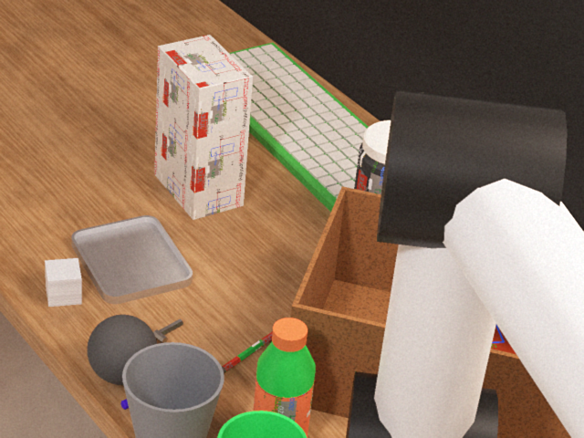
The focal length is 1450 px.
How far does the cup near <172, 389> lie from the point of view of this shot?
1.34 m
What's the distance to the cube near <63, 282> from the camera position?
1.45 m
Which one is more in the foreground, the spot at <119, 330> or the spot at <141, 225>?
the spot at <119, 330>
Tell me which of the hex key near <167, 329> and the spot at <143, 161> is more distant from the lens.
the spot at <143, 161>
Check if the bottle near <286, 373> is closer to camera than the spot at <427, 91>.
yep
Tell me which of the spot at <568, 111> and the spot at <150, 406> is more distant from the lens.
the spot at <568, 111>
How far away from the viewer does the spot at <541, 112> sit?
0.97 m
